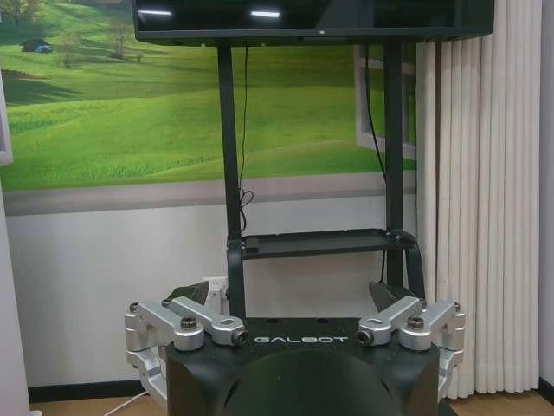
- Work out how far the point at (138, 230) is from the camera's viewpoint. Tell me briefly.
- Roughly 45.8 inches.
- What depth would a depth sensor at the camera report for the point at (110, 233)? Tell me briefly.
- Depth: 45.7 inches.
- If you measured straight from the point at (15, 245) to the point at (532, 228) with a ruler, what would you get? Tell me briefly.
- About 67.2 inches.
